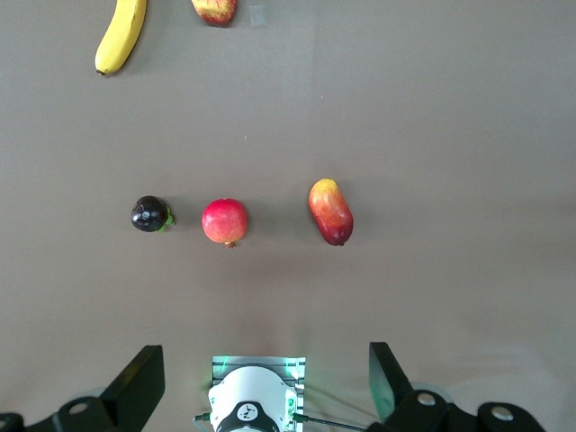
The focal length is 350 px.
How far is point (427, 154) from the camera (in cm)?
61.6
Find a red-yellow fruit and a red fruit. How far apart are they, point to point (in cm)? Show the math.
Red-yellow fruit: pixel (327, 202), depth: about 58.4 cm
Red fruit: pixel (225, 218), depth: about 57.9 cm
Offset across the image: about 17.1 cm
Depth offset = 58.4 - 57.9 = 0.5 cm
Straight-line distance = sqrt(offset across the image^2 + depth offset^2) = sqrt(17.1^2 + 0.5^2) = 17.1 cm
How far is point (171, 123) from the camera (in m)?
0.595
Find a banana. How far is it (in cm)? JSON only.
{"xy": [119, 40], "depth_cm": 52.7}
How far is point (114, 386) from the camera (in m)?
0.116
